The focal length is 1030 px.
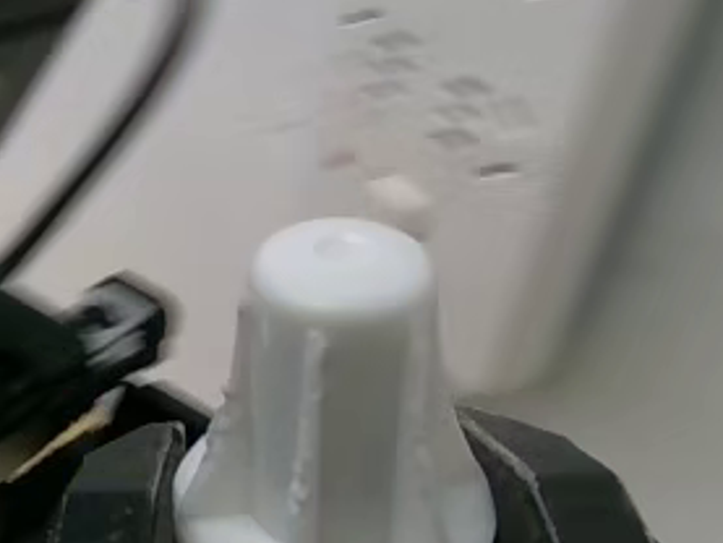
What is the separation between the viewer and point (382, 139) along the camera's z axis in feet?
0.85

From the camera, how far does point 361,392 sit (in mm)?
71

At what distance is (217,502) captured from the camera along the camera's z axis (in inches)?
3.02

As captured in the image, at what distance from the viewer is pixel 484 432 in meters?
0.09

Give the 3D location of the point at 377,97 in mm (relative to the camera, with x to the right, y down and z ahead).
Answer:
(3, -42, 255)

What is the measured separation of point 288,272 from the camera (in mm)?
74

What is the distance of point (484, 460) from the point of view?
0.08 metres

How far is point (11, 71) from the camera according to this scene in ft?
0.33

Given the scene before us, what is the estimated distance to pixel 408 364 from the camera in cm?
7.2

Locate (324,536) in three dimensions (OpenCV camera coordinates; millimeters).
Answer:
(-3, 19, 73)

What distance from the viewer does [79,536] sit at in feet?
0.23

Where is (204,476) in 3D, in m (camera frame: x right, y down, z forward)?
(-0.012, 0.016, 0.077)
